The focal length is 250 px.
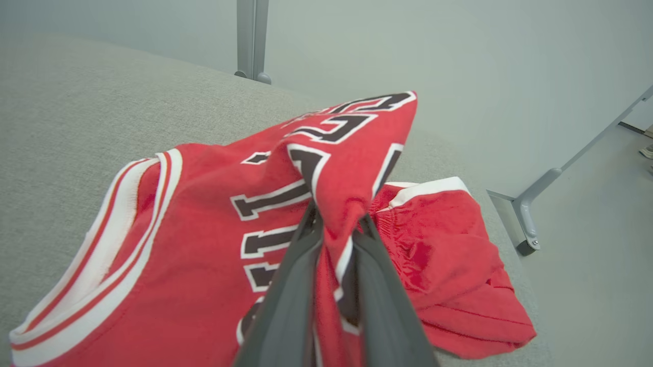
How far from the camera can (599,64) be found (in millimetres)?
559

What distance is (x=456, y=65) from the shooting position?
0.61 metres

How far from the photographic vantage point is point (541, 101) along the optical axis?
641mm

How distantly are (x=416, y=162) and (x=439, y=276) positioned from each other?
214 mm

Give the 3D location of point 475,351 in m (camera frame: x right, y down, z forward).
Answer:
(0.116, 0.132, 0.190)

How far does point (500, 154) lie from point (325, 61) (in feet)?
1.97

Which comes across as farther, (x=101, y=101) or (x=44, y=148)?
(x=101, y=101)

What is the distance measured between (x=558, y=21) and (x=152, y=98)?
2.600 feet

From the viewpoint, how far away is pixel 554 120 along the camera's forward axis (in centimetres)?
66.7

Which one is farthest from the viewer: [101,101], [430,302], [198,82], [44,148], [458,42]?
[458,42]

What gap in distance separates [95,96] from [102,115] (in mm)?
43

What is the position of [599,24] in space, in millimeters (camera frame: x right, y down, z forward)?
(597, -344, 506)

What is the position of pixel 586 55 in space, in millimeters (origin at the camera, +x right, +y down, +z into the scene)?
(607, -295, 551)

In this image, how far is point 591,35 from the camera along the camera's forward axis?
1.717 feet

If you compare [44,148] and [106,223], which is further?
[44,148]

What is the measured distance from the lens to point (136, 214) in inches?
7.23

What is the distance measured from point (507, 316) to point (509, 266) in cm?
8.3

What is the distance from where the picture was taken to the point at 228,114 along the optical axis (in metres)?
0.32

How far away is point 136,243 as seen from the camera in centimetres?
16.9

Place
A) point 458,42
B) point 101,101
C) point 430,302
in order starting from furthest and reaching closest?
point 458,42 > point 101,101 > point 430,302

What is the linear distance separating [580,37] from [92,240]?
0.90 metres

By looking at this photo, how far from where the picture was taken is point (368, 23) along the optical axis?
0.58m

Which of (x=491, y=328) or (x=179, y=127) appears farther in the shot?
(x=179, y=127)
